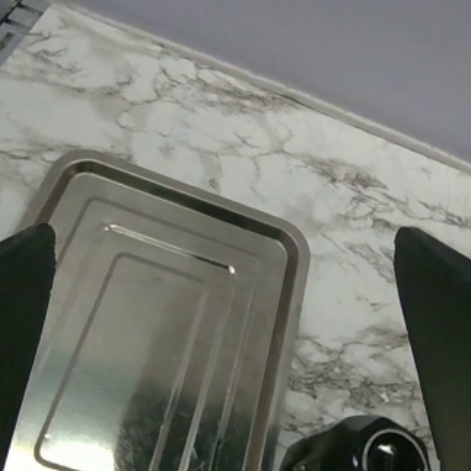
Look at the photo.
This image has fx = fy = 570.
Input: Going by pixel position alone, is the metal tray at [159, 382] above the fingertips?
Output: No.
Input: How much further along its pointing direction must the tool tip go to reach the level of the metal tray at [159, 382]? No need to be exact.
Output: 8 centimeters.
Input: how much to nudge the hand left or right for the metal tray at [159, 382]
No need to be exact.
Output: Left by 7 centimeters.
